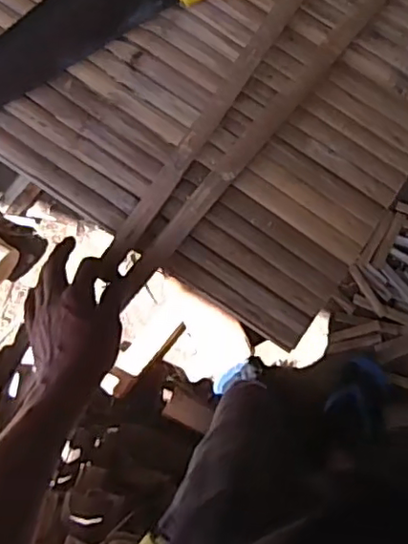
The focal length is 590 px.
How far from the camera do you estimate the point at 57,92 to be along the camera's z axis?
2.137 feet

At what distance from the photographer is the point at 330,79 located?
0.600 meters

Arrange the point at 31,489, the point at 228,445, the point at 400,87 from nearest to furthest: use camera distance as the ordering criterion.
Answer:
the point at 31,489 → the point at 400,87 → the point at 228,445

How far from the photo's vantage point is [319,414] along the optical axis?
125.7 centimetres

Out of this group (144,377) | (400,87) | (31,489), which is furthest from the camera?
(144,377)

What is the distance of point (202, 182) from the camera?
624mm

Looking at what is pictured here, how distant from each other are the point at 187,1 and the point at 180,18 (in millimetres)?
25

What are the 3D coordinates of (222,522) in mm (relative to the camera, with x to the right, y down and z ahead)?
(19, 223, 581)

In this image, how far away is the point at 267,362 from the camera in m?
1.362

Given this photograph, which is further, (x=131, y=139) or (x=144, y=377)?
(x=144, y=377)

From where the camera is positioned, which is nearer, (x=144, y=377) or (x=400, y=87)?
(x=400, y=87)

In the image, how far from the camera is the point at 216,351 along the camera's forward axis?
4.469 feet

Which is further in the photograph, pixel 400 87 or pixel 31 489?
pixel 400 87

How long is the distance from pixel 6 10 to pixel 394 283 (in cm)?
97.5

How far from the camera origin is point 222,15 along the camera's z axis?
620 millimetres

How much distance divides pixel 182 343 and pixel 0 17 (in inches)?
33.93

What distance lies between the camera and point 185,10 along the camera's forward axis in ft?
2.050

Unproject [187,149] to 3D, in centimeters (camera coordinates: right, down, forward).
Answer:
(-1.7, -12.9, 61.4)

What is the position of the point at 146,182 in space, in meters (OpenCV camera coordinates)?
(-0.061, -0.098, 0.644)

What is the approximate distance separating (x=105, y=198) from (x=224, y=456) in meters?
0.302

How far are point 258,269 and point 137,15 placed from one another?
30.8 centimetres

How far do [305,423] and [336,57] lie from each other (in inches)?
32.96

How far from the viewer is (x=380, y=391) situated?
129.5 cm
